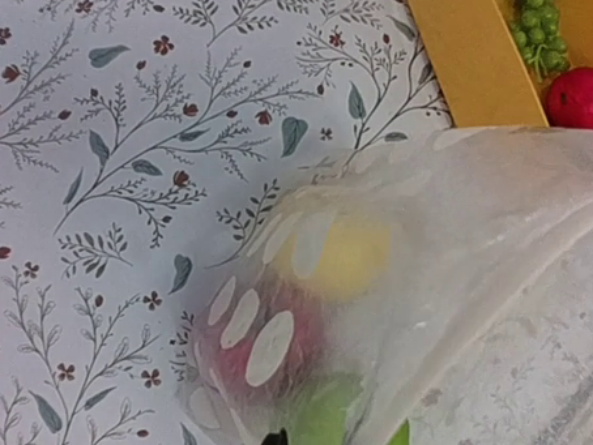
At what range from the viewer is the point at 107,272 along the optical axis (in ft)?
0.953

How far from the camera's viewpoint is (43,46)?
299 mm

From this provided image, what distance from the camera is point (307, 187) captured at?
307 millimetres

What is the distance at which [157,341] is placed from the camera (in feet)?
0.956

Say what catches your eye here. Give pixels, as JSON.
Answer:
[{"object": "green apple", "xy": [321, 420]}, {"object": "red fruit", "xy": [299, 333]}, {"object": "lemon", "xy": [352, 255]}]

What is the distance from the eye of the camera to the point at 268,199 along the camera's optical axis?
0.322 m

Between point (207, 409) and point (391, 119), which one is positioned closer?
point (207, 409)

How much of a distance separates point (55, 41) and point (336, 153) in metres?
0.245

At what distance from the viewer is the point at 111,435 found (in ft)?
0.898

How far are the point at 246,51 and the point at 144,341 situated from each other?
9.09 inches

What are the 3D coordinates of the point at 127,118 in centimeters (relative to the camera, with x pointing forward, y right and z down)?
(30.7, -12.5, -7.7)

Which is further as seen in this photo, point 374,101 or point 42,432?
point 374,101

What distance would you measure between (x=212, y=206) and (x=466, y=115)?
21.1 cm

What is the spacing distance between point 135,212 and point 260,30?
0.175 metres

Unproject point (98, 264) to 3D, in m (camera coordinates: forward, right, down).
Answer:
(0.290, -0.138, 0.029)

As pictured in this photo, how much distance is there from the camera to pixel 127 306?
11.42 inches

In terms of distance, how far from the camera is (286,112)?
0.334 m
